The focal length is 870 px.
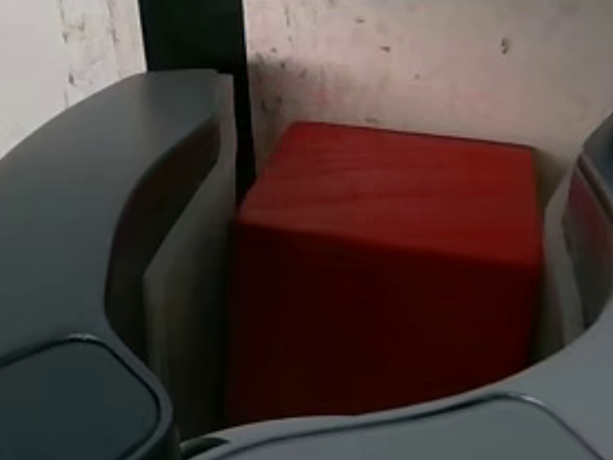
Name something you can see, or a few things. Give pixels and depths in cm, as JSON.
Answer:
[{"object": "red cube", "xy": [385, 270], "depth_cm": 11.5}]

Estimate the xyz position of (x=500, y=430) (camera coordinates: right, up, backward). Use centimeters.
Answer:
(1.4, -1.4, -6.5)

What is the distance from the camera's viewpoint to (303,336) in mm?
121

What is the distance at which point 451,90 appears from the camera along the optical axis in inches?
5.64

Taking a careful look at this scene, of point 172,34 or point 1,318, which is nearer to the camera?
point 1,318

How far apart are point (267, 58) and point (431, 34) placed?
1.06 inches

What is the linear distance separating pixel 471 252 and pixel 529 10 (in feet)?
0.144

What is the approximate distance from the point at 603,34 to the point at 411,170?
3.5 cm

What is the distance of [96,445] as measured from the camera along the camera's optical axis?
6.6 centimetres

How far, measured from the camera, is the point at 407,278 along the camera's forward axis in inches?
4.54

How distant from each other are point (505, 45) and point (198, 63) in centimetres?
5.0

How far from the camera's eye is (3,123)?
0.522ft

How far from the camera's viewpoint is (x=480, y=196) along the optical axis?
127 millimetres

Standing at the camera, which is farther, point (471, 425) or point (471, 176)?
point (471, 176)

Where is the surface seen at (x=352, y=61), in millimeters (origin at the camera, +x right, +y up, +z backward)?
(7, 28, -143)

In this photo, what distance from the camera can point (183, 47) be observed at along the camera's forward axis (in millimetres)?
146

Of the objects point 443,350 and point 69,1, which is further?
point 69,1

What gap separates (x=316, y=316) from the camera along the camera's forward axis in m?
0.119
